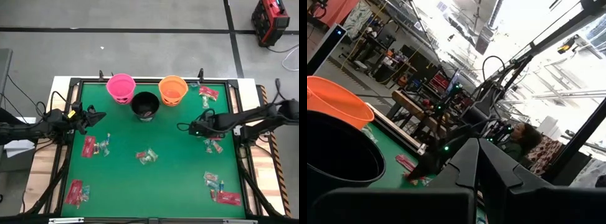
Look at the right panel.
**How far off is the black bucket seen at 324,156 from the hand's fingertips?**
~32.4 cm

